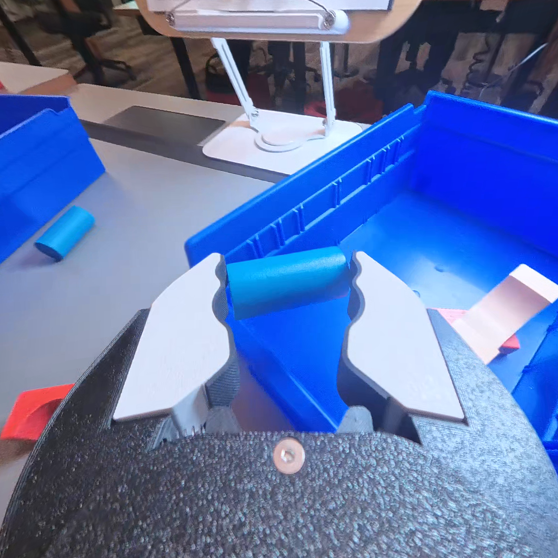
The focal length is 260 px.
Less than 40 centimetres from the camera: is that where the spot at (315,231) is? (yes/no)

Yes

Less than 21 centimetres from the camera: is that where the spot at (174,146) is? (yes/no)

No

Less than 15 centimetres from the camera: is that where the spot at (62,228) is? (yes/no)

No

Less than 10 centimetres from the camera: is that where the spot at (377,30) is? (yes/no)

No

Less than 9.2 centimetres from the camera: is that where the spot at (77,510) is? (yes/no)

Yes

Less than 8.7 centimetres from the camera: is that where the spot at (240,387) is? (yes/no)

No

